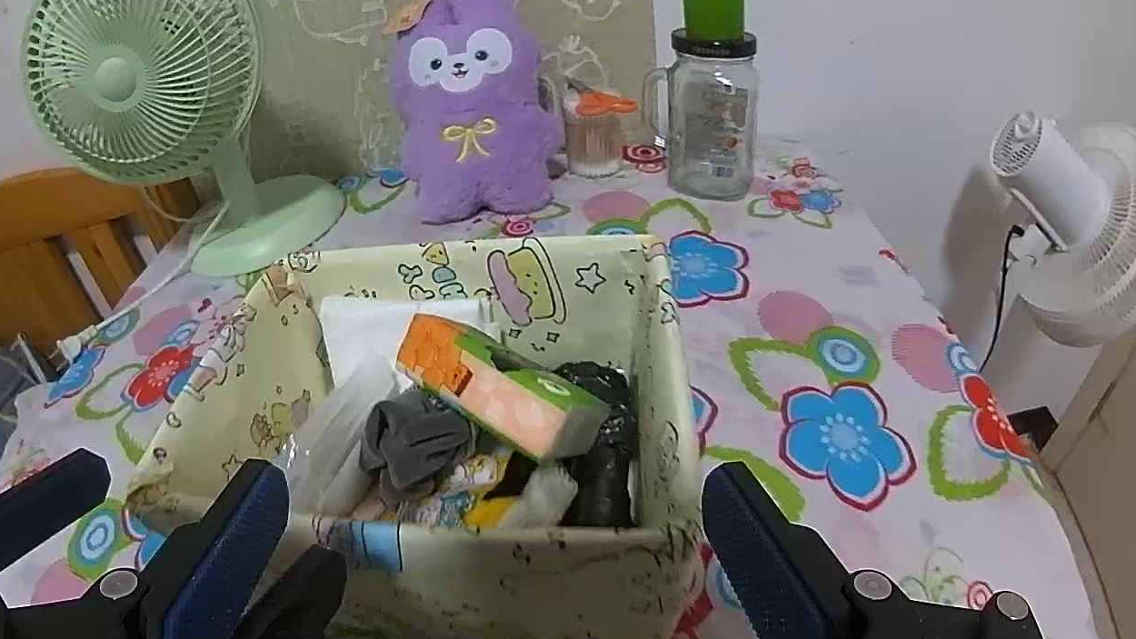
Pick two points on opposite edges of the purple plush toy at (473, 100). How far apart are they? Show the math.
Physical span ≈ 12.0 cm
Edge pixels: (401, 112), (537, 91)
Span in pixels = √((537 − 401)² + (112 − 91)²) = 138 px
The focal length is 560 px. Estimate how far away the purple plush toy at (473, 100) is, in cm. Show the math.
Depth = focal length × physical span / span in pixels = 560 × 12.0 / 138 = 48.7 cm
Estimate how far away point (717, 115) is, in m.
0.411
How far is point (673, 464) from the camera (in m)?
0.154
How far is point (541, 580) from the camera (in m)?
0.144
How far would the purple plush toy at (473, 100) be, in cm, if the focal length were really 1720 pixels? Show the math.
Depth = focal length × physical span / span in pixels = 1720 × 12.0 / 138 = 149.6 cm
